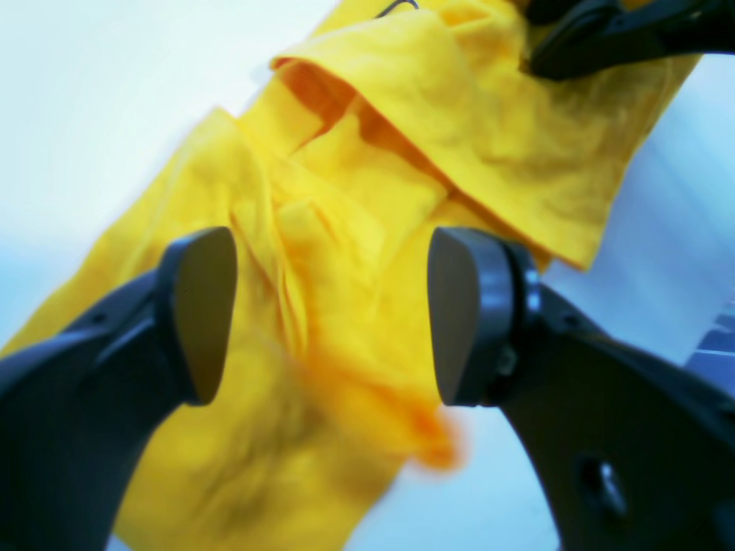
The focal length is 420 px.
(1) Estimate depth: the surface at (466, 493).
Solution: 9.2 inches.
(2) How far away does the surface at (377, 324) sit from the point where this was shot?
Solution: 8.4 inches.
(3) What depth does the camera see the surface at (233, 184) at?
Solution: 7.9 inches.
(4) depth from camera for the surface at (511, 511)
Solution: 9.5 inches.
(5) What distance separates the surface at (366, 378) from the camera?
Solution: 8.2 inches.
